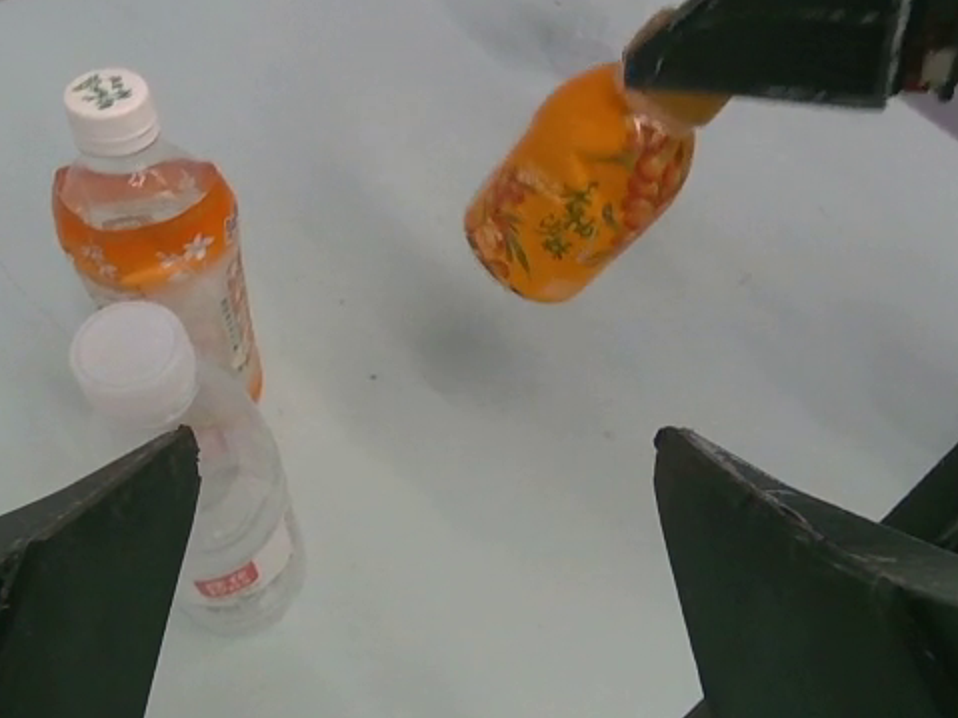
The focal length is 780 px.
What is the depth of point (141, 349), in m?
0.215
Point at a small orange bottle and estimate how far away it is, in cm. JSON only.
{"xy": [601, 161], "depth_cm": 28.0}
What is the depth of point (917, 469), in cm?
47.5
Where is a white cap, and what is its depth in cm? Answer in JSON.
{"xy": [113, 115], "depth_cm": 26.5}
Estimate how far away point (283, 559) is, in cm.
34.1
